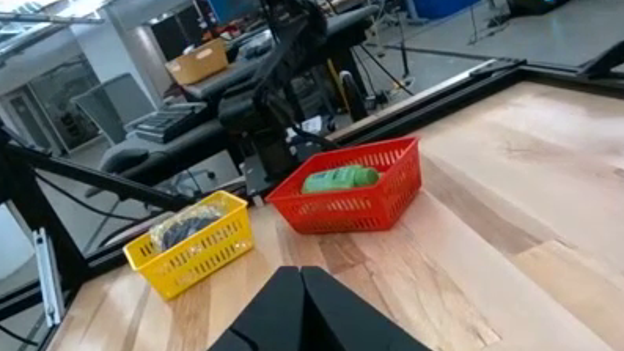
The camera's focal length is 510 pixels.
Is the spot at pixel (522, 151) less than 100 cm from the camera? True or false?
True
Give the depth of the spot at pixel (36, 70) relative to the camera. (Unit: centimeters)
Relative to the camera, the spot at pixel (36, 70) sits at a depth of 399.2 cm.
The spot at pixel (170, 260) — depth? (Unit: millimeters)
Seen from the camera, the spot at pixel (170, 260) lies at a depth of 568 mm.
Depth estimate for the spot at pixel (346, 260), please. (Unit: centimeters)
The range from the camera to the spot at pixel (346, 260) is 51.2 cm.
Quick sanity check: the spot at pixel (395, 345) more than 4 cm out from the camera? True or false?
True
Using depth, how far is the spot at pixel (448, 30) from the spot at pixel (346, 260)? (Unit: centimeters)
The distance from the spot at pixel (448, 30) to the spot at pixel (346, 260) is 425.5 cm.
